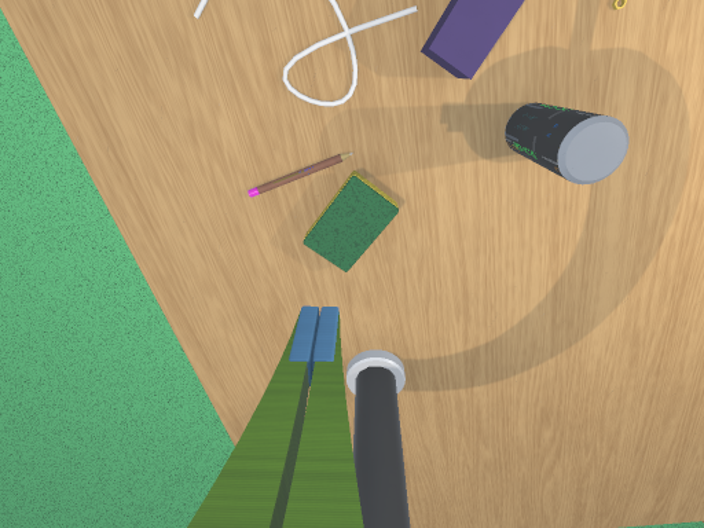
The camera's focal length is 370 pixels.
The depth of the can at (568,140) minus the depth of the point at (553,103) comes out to -108 mm.
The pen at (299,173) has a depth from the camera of 429 mm.
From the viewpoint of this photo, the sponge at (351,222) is 433 mm away.
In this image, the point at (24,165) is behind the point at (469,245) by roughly 733 mm.
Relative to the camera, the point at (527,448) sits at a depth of 653 mm.
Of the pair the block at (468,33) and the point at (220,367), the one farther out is the point at (220,367).
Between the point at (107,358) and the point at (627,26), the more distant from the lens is the point at (107,358).
